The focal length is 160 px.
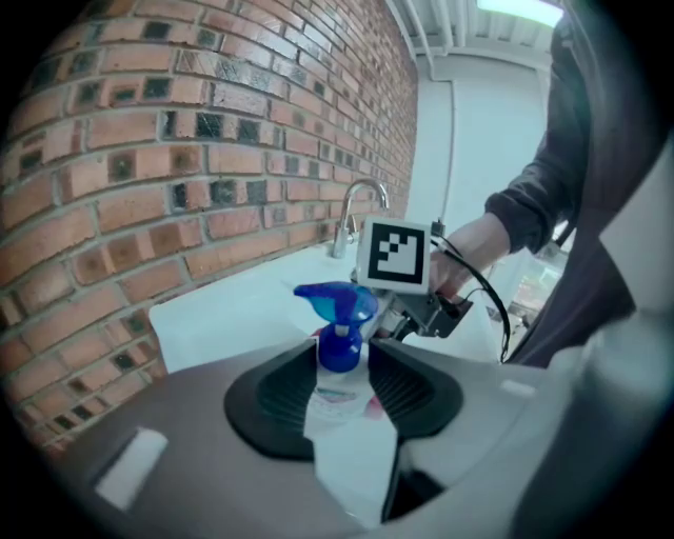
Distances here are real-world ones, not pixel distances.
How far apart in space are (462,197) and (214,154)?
1.809 m

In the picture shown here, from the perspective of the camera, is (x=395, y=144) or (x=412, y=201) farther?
(x=412, y=201)

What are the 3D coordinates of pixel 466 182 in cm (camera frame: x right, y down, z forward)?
(121.4, -79.3, 117.4)

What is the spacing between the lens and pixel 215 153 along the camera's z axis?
0.199 m

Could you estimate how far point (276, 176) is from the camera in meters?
0.320

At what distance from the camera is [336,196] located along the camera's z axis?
529mm

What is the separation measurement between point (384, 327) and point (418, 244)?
8.6 cm

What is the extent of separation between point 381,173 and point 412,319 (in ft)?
2.848

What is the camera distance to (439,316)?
6.11 inches

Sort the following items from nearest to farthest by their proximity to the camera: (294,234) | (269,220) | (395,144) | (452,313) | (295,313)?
(452,313) < (295,313) < (269,220) < (294,234) < (395,144)

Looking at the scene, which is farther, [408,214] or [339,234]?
[408,214]

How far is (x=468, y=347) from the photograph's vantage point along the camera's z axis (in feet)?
0.852

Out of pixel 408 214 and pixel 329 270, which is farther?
pixel 408 214

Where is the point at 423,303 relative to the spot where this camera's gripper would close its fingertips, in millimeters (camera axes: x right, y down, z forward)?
(70, -18, 24)

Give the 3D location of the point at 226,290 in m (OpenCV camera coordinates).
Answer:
(-0.223, 0.049, 0.279)

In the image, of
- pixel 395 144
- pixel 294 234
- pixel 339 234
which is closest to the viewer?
pixel 294 234

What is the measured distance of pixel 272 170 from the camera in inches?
12.02

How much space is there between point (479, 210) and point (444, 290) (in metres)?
1.702

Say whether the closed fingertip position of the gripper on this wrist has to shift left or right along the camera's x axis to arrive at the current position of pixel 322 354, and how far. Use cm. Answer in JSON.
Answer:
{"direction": "left", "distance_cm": 1.8}

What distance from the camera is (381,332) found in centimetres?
14.8

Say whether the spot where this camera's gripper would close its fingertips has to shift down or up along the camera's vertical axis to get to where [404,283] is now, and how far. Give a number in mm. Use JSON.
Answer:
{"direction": "up", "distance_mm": 38}

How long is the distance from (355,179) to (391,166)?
0.481m

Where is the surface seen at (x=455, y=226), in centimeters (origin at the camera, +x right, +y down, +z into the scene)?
(116.3, -38.7, 135.5)

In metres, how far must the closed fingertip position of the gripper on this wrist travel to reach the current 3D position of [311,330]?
0.191

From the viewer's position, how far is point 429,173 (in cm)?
132.6

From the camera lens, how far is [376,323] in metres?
0.147

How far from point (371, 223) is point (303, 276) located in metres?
0.295
